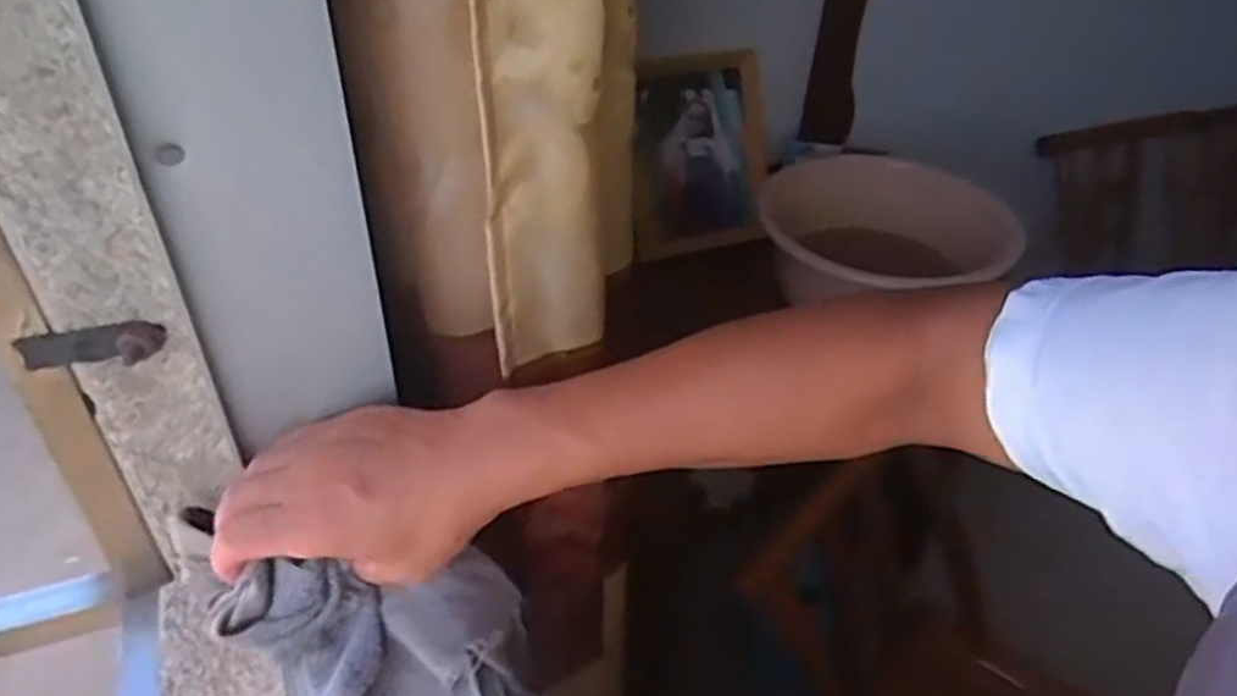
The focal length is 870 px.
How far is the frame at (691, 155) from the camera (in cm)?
136.5
